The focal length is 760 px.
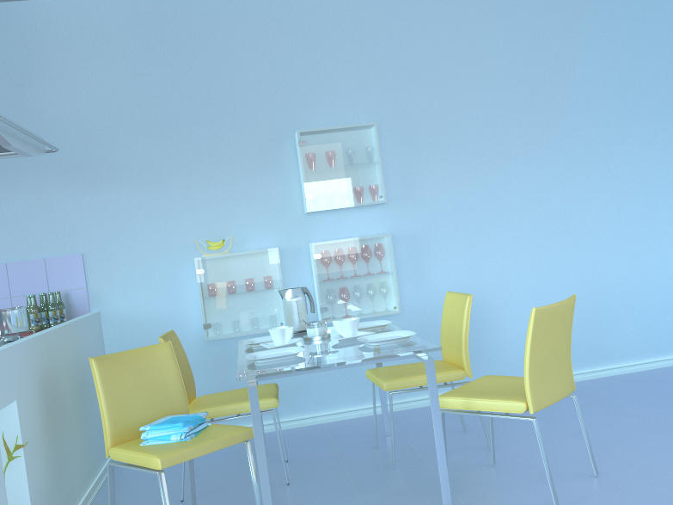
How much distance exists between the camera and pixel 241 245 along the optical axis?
429cm

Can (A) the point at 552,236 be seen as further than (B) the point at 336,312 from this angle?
Yes

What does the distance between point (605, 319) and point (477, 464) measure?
69.7 inches

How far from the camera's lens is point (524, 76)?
4489 millimetres

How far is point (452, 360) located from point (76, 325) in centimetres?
177

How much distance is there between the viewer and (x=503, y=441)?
3481 mm

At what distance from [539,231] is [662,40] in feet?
4.62

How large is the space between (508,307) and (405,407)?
0.85 m

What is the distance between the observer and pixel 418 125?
14.5 ft

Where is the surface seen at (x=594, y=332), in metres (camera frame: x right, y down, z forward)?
(1.55, 0.48, 4.54)

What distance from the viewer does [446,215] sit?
4428 mm

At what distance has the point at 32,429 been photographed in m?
2.71

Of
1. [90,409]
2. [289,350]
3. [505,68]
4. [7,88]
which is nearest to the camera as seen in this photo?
[289,350]

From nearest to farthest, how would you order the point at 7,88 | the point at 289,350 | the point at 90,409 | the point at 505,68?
the point at 289,350 < the point at 90,409 < the point at 7,88 < the point at 505,68

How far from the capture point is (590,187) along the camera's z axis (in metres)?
4.54

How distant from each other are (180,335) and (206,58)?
5.07 feet

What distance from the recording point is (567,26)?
4522 millimetres

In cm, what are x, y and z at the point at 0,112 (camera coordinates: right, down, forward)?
(-179, -75, 414)

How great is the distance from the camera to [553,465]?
3.05 metres

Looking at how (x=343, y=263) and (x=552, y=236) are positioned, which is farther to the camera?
(x=552, y=236)

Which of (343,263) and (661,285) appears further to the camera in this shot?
(661,285)

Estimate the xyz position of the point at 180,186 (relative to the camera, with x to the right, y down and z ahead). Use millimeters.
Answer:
(-863, -365, 4250)

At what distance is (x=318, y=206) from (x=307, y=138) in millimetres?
375
